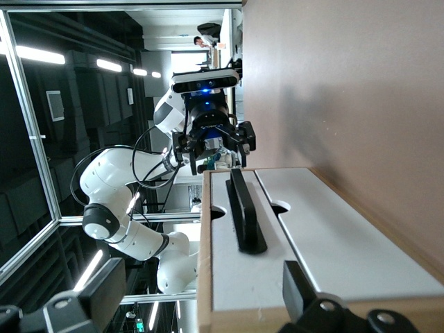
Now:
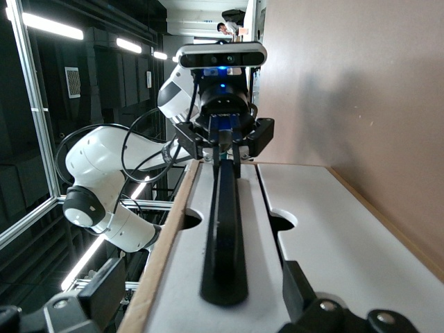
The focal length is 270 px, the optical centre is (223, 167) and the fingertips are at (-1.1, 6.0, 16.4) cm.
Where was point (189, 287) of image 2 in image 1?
[231, 248]
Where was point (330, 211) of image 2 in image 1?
[312, 198]
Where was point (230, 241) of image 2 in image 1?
[253, 218]
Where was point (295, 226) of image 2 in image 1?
[289, 210]
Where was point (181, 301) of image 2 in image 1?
[228, 255]
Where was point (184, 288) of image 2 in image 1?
[228, 249]
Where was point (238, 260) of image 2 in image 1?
[258, 230]
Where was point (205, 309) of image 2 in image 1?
[243, 257]
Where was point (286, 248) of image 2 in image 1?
[284, 222]
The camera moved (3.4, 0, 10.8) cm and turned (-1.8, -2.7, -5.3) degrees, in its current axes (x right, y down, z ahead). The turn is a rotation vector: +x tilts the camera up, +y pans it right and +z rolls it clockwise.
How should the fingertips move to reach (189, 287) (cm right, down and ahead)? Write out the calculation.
Match in image 1: (231, 248)
Lens distortion: small
Corrected for the turn = (231, 248) rotated by (1.8, 2.7, 5.3) degrees = (237, 240)
Disparity in x = 237 - 189 = 48 px
Pixels from centre = 237 - 223 = 14 px
Depth = (focal length · move right - pixels from centre · move ahead) / disparity = (270 · 3.4 - 14 · 10.8) / 48 = (918 - 151.2) / 48 = 766.8 / 48 = 16.0 cm
Right of the camera = (x - centre x) · depth / focal length = (189 - 223) · 16.0 / 270 = -2.0 cm
Down from the camera = (y - centre y) · depth / focal length = (287 - 167) · 16.0 / 270 = 7.1 cm
From the fingertips = (right, down, depth) - fingertips = (-2.0, 7.1, 16.0) - (-1.1, 6.0, 16.4) = (-0.9, 1.1, -0.4) cm
Would the fingertips close on that exact spot? maybe
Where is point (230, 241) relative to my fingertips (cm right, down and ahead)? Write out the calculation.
Match in image 1: (253, 218)
Lens distortion: small
Corrected for the turn = (253, 218) rotated by (1.8, 2.7, 5.3) degrees = (261, 213)
Disparity in x = 261 - 230 = 31 px
Pixels from centre = 261 - 223 = 38 px
Depth = (focal length · move right - pixels from centre · move ahead) / disparity = (270 · 3.4 - 38 · 10.8) / 31 = (918 - 410.4) / 31 = 507.6 / 31 = 16.4 cm
Right of the camera = (x - centre x) · depth / focal length = (230 - 223) · 16.4 / 270 = 0.4 cm
Down from the camera = (y - centre y) · depth / focal length = (241 - 167) · 16.4 / 270 = 4.5 cm
From the fingertips = (right, down, depth) - fingertips = (0.4, 4.5, 16.4) - (-1.1, 6.0, 16.4) = (1.5, -1.5, 0.0) cm
Would the fingertips close on that exact spot? maybe
